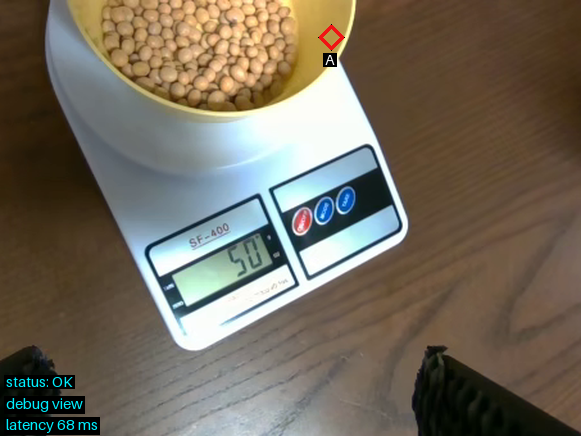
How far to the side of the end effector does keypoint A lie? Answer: 4 cm right
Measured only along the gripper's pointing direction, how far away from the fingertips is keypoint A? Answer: 14 cm
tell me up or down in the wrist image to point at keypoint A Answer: Up
